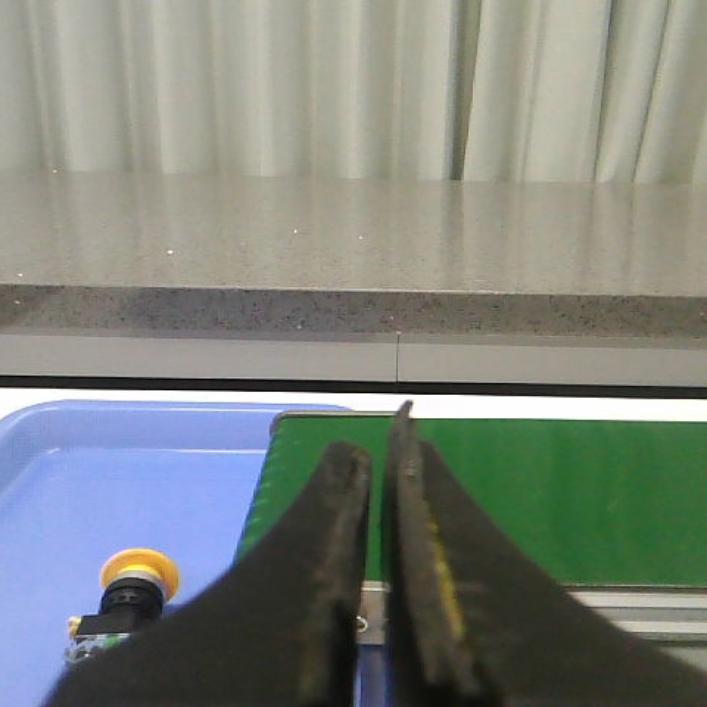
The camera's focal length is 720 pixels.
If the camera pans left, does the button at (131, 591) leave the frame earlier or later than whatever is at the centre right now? later
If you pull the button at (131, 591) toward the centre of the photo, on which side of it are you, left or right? right
